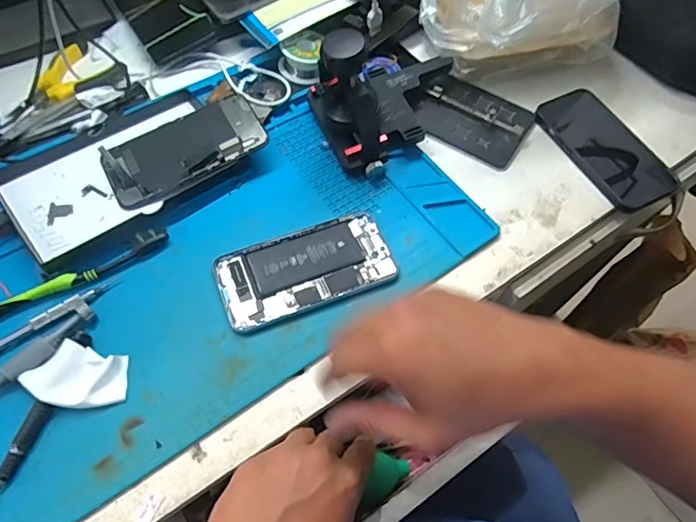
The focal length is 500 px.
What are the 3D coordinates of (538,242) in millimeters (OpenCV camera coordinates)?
(176, -18, 459)

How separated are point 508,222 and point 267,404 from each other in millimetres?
275

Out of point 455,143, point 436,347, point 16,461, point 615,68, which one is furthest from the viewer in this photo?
point 615,68

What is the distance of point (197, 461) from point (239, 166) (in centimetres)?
26.4

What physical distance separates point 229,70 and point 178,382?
0.337 m

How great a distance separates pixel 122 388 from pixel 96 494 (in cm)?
7.2

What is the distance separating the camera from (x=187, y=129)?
1.536 feet

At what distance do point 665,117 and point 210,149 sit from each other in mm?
483

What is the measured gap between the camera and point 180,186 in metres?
0.442

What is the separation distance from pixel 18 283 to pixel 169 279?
0.120 metres

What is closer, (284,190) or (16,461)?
(16,461)

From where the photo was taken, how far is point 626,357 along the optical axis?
0.302 m

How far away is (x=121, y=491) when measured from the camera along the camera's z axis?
0.342 meters

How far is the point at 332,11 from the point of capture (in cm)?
53.3

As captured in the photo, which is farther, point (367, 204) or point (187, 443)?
point (367, 204)

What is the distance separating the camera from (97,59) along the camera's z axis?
0.549 meters

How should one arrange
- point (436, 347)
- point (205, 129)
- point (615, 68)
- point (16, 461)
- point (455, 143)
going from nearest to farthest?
point (436, 347), point (16, 461), point (205, 129), point (455, 143), point (615, 68)

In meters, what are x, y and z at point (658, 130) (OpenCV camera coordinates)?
(0.331, -0.139, 0.528)

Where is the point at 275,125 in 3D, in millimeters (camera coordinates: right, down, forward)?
(-74, -138, 508)

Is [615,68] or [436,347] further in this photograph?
[615,68]

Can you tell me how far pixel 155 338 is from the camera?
0.392 metres

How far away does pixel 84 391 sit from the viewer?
358 millimetres

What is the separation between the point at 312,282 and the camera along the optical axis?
1.374 feet
